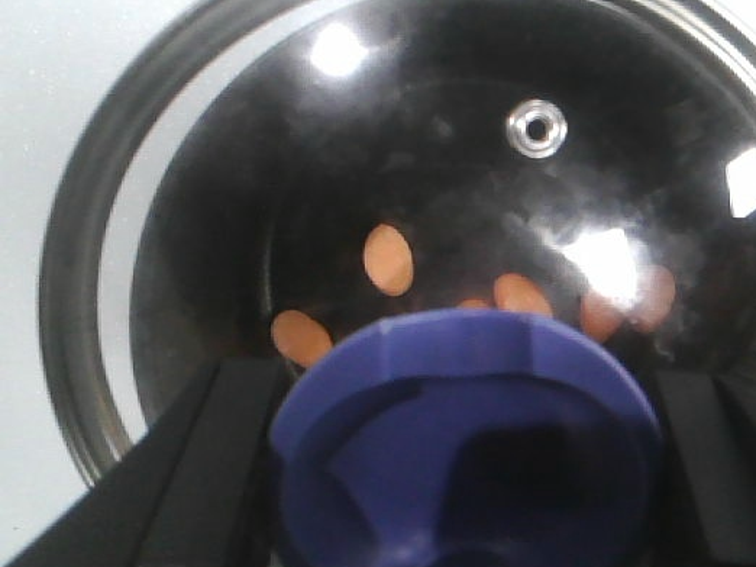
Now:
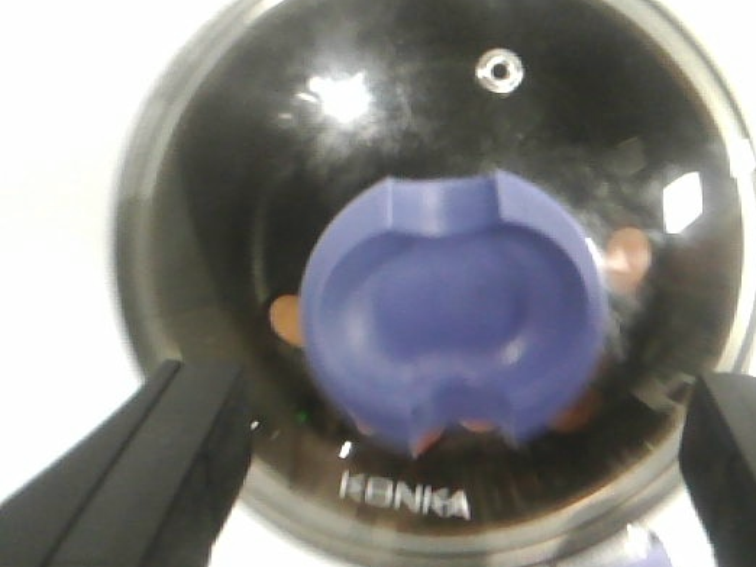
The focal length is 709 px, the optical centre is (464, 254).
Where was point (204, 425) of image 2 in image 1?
on the gripper
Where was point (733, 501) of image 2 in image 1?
on the gripper
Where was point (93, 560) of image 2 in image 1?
on the gripper
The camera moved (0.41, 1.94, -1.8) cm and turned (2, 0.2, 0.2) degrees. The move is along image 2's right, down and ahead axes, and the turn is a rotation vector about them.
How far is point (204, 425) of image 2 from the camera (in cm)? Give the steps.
Match in image 1: it moves with the camera, so can't triangulate
Depth by eye ≈ 8.6 cm
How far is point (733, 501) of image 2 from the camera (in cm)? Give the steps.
Match in image 1: it moves with the camera, so can't triangulate
Depth by eye ≈ 8.8 cm
